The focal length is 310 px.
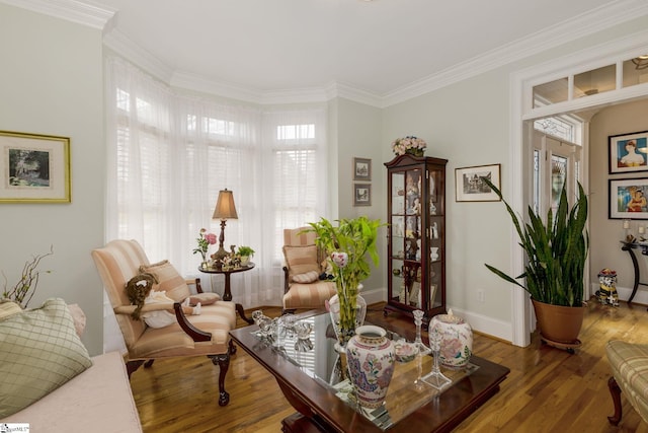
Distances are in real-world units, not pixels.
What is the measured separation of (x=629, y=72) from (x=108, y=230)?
173 inches

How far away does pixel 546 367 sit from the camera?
246 cm

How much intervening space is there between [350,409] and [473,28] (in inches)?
118

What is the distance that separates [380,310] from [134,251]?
2.83 meters

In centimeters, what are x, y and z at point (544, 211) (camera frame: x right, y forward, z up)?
(242, 336, 6)

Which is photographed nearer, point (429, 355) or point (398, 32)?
point (429, 355)

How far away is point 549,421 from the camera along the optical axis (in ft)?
6.08

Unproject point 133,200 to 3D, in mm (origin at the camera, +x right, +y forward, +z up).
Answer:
(-1808, 2889, 153)

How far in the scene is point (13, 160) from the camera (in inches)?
81.4

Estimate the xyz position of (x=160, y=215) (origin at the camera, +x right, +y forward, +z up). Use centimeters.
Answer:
(-171, 319, 1)

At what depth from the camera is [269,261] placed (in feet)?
13.1

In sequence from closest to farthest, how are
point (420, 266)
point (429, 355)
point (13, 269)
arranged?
point (429, 355) < point (13, 269) < point (420, 266)

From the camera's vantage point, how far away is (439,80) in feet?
11.5

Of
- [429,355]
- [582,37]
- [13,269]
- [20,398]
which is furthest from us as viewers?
[582,37]

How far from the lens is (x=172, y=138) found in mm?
3324

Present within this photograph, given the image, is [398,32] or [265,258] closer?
[398,32]

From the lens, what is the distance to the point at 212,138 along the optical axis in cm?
362

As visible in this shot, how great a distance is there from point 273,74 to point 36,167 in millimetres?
2348

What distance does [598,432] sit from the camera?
176cm

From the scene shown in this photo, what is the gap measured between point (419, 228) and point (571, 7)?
86.3 inches

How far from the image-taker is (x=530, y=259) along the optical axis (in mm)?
2727

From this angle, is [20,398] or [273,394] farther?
[273,394]

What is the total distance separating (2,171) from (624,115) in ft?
21.6
